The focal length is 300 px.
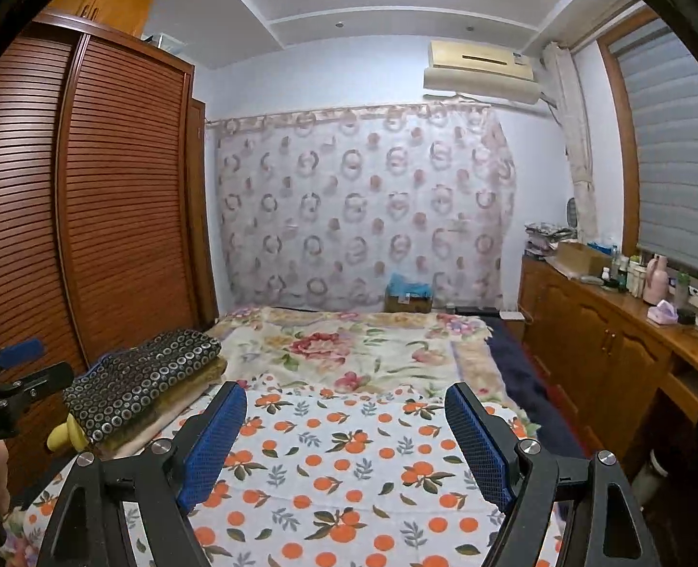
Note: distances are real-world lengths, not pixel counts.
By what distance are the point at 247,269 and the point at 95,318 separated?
1.540 metres

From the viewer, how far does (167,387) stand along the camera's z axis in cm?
37.6

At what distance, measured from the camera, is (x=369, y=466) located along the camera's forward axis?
12.45 inches

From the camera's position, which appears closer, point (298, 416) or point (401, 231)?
point (298, 416)

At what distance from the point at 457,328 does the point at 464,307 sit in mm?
795

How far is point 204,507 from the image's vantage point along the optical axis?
246mm

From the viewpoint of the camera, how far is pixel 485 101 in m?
1.724

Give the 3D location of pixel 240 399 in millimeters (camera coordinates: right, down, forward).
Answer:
(-43, 45, 105)

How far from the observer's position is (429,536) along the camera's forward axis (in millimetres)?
210

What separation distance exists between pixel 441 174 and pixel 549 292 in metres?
1.060

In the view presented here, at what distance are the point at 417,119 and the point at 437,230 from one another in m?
0.810

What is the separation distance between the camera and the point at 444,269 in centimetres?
205.0

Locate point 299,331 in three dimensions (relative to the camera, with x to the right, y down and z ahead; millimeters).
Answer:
(-221, 215, 1324)

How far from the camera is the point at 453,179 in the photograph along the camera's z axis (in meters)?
1.901

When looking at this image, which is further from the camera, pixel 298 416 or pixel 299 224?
pixel 299 224

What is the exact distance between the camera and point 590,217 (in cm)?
146.9

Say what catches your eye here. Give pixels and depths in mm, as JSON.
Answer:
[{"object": "cardboard box", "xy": [408, 297], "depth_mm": 1937}, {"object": "orange-print sheet", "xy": [348, 480], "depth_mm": 296}]

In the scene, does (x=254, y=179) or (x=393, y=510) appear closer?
(x=393, y=510)
